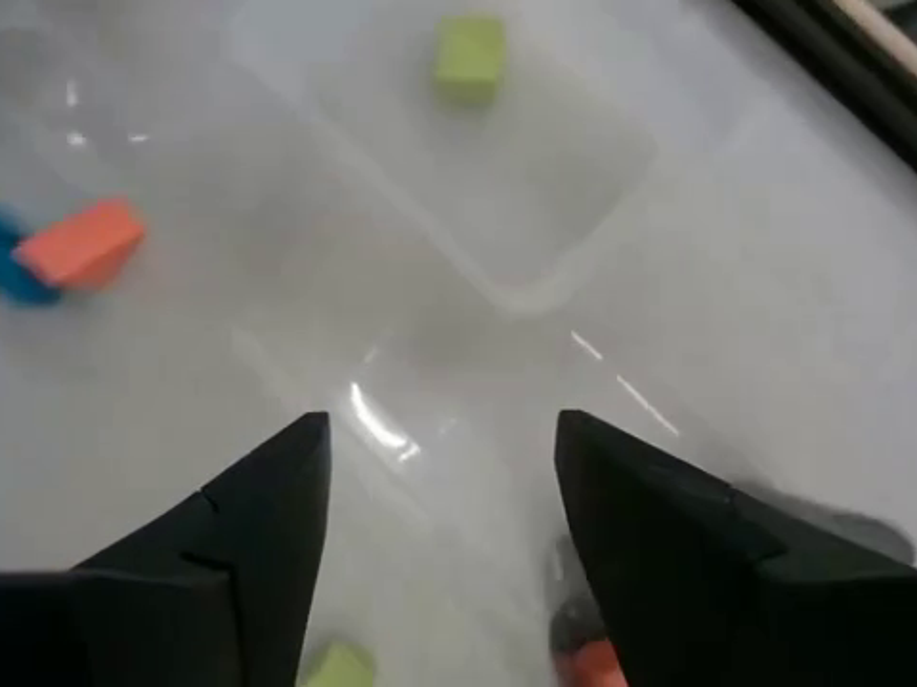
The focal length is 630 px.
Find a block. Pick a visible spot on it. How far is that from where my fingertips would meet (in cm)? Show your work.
Where the fingertips would meet: pixel (459, 447), depth ≈ 10.9 cm
Block: pixel (469, 67), depth ≈ 28.5 cm
Forward = object depth - fingertip depth = 28.5 - 10.9 = 17.6 cm
Right of the fingertips ≈ 2.2 cm
Down from the fingertips ≈ -14.4 cm
Straight-line distance = √(forward² + right² + down²) = √(17.6² + 2.2² + (-14.4)²) = 22.8 cm
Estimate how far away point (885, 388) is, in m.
0.298
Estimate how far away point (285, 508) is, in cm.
7.6
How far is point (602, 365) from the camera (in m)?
0.314
